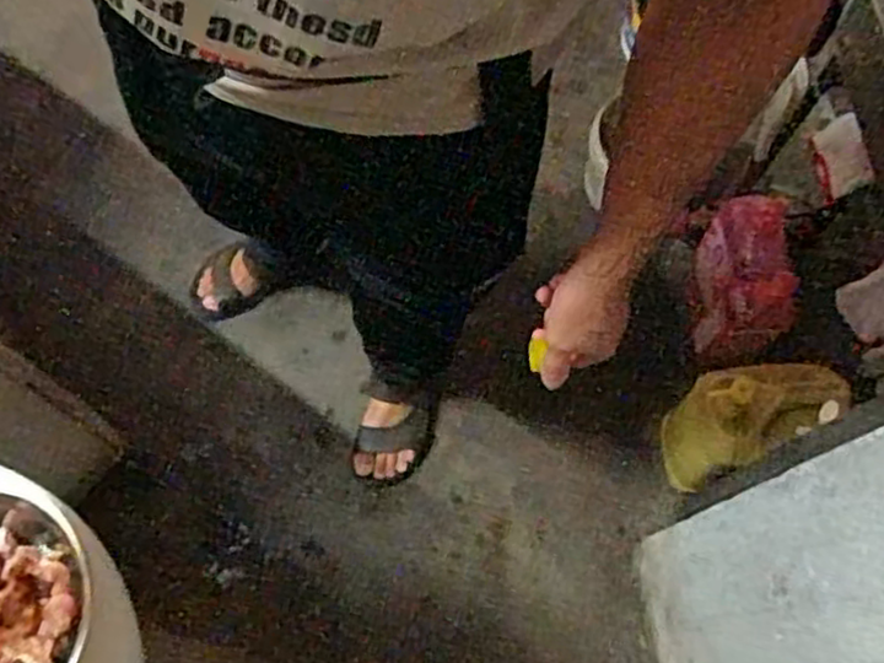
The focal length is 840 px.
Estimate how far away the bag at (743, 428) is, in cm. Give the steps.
Opposite edges: (664, 472), (845, 379)
Real size ~ 27.3 cm
Size in the image = sqrt((845 - 664)**2 + (472 - 379)**2) = 203 px
Distance from the camera = focal length * real size / size in the image = 840 * 27.3 / 203 = 113.0 cm
